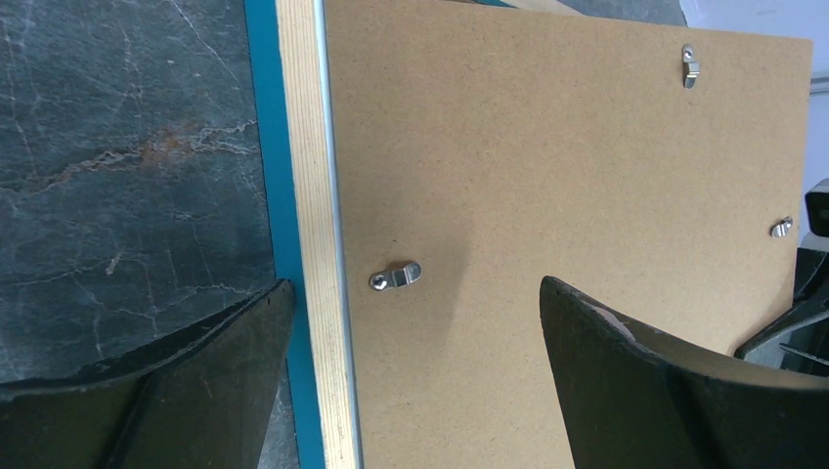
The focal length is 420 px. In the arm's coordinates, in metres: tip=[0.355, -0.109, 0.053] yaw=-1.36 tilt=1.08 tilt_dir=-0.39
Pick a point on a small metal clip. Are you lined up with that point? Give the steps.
Small metal clip: at (395, 277)
Going straight down, the gripper lands at: (371, 281)
Error right in the picture ≈ 0.010 m
Error up in the picture ≈ 0.001 m
Picture right, in the arm's axes = (cos(yaw), sin(yaw)) = (cos(-1.36), sin(-1.36)) = (0.209, -0.978)
Picture up, in the arm's axes = (-sin(yaw), cos(yaw)) = (0.978, 0.209)
Move = error right × picture right + error up × picture up = 0.010 × (0.209, -0.978) + 0.001 × (0.978, 0.209) = (0.003, -0.010) m
New position = tip + move = (0.355, -0.109) + (0.003, -0.010) = (0.358, -0.119) m
Length of the move = √(0.003² + (-0.010)²) = 0.010 m
Lined up (within 0.02 m)? 0.010 < 0.02, so yes
